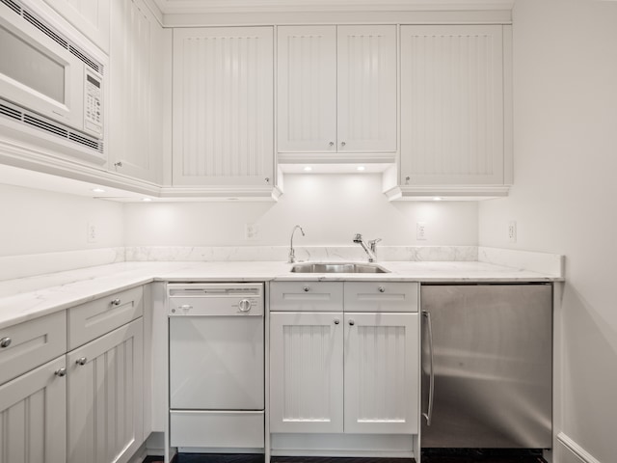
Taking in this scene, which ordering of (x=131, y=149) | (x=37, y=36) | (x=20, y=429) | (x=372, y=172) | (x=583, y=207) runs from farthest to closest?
(x=372, y=172)
(x=131, y=149)
(x=583, y=207)
(x=37, y=36)
(x=20, y=429)

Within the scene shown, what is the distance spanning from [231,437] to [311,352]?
0.61 meters

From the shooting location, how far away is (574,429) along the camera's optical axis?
1.45 m

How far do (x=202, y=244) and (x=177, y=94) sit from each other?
105cm

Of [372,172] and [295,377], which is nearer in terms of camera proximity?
[295,377]

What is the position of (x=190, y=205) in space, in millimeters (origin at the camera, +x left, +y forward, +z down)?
(899, 2256, -194)

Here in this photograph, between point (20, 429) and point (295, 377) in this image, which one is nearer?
point (20, 429)

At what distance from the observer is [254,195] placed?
1934 mm

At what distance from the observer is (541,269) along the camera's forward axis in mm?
1617

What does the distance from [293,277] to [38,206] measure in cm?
138

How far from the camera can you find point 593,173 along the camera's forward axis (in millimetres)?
1340

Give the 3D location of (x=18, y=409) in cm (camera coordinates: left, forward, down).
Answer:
(86, 88, 53)

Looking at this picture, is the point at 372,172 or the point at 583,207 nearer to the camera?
the point at 583,207

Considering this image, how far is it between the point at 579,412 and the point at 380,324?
3.29ft

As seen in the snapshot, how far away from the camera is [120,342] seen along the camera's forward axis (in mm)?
1354

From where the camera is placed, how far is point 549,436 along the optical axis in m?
1.53

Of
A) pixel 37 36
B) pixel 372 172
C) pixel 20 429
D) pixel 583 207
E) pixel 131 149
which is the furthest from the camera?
pixel 372 172

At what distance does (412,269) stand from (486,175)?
0.79 metres

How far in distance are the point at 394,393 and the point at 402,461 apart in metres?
0.40

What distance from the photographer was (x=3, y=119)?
0.94 meters

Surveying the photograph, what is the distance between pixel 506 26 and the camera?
6.18ft

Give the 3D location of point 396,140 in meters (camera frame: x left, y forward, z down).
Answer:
(-0.57, 1.90, -0.58)

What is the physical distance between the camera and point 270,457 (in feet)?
5.26
